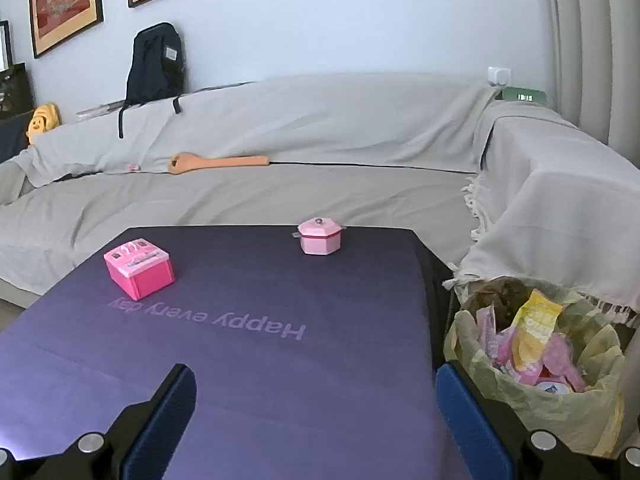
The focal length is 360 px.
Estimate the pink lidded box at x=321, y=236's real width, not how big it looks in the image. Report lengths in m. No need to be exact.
0.06 m
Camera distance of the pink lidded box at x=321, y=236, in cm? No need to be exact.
54 cm
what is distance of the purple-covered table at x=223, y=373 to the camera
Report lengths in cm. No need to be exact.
34 cm
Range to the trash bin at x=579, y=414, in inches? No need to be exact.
10 in
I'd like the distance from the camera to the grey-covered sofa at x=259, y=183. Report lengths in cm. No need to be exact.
96 cm
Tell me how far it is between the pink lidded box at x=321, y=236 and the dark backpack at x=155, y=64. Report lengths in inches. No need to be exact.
50 in
